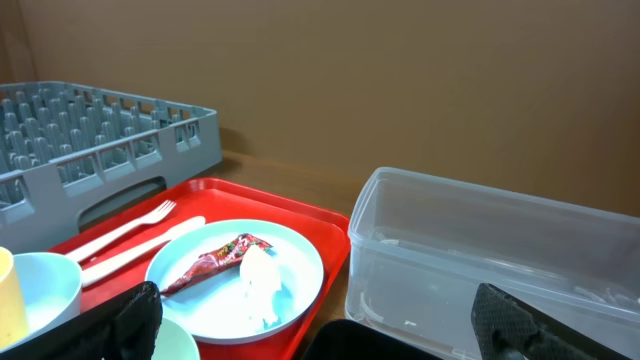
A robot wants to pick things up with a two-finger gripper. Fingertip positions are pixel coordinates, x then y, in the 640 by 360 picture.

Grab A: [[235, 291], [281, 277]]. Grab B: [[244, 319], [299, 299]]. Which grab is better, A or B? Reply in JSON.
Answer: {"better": "A", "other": "slips"}

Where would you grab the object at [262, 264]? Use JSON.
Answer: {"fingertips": [[235, 297], [287, 281]]}

